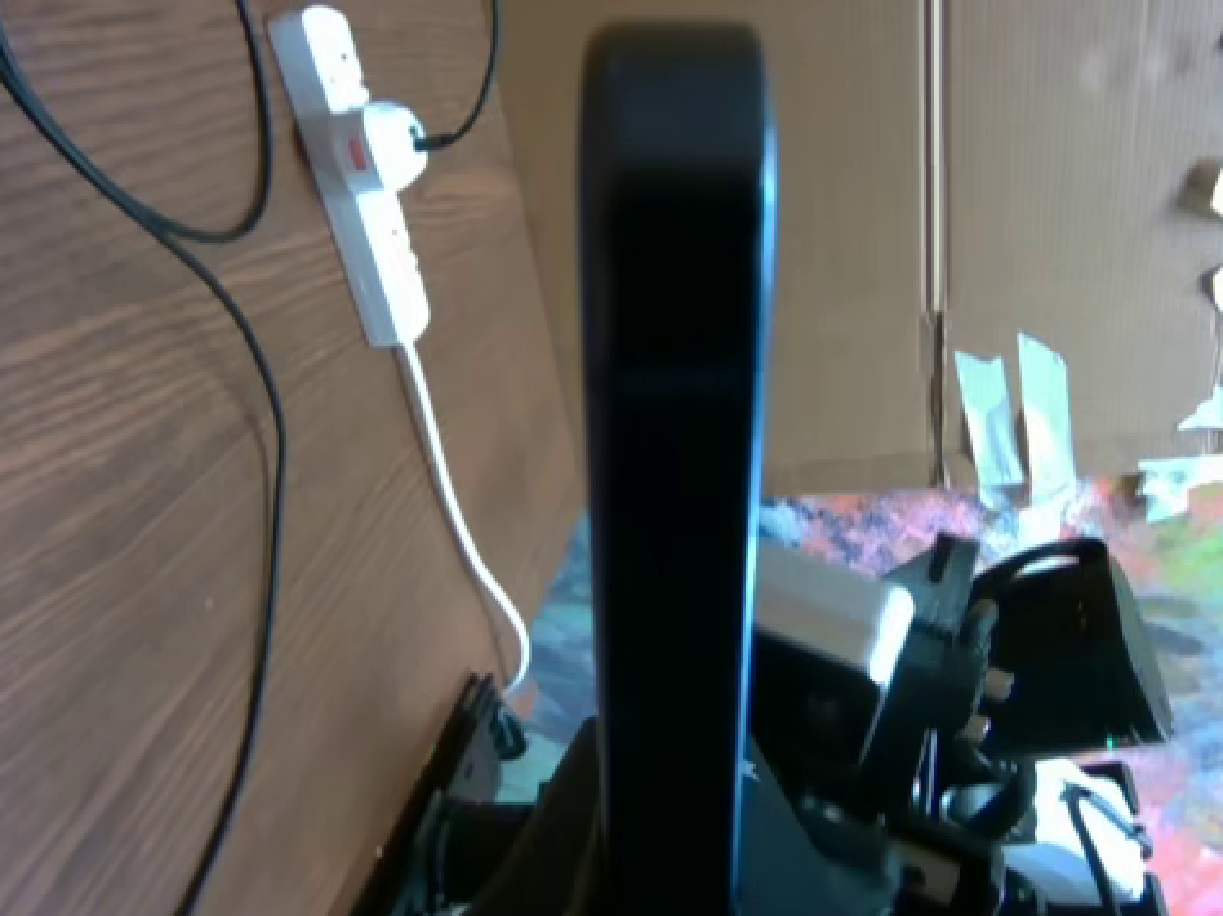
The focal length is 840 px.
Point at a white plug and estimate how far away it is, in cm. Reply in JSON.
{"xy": [359, 132], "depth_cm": 49.1}
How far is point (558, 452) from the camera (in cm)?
97.1
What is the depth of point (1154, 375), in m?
0.925
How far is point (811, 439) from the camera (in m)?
1.003
